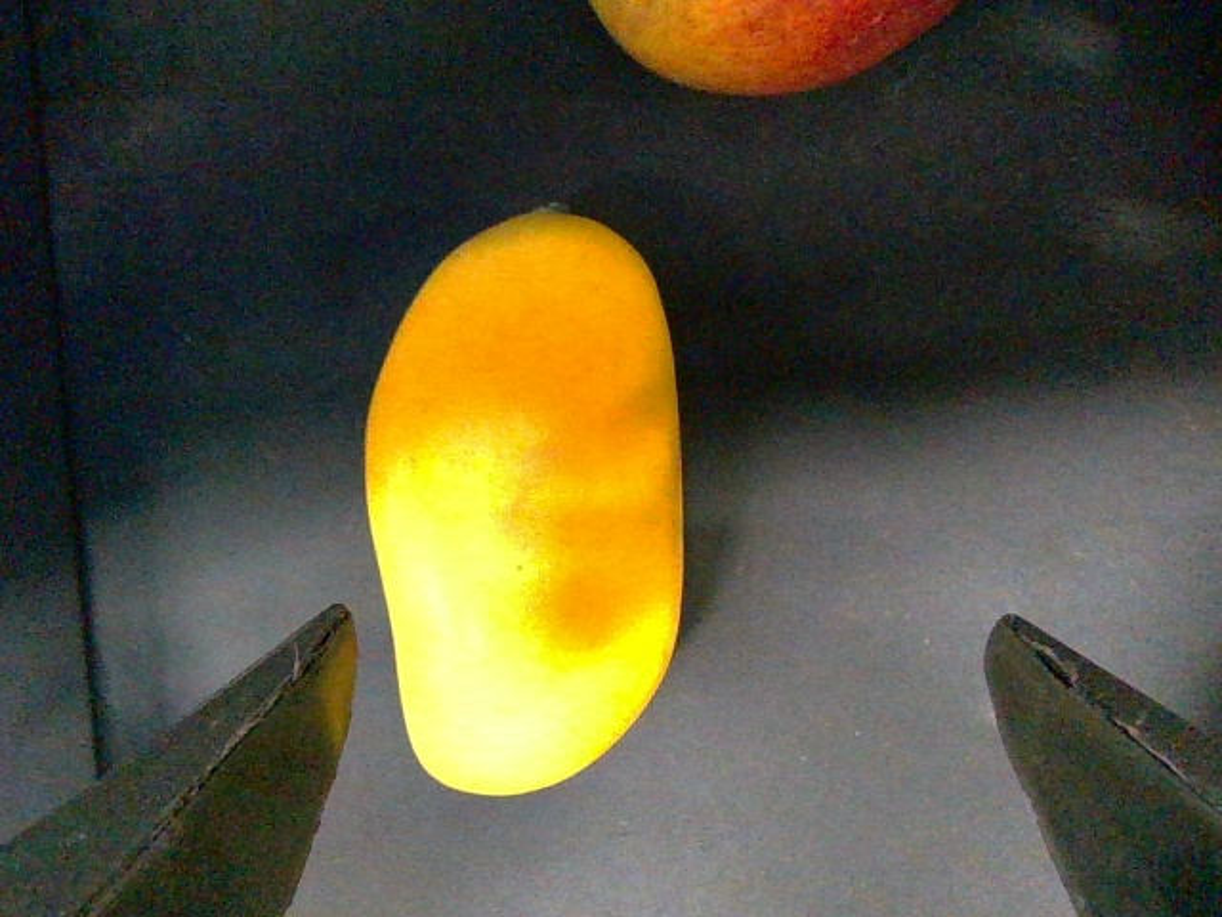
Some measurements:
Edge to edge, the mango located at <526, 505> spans 5.7 cm.
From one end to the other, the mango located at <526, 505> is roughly 10.9 cm.
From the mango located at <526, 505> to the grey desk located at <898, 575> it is 8.6 cm.
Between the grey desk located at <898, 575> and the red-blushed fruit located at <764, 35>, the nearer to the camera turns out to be the red-blushed fruit.
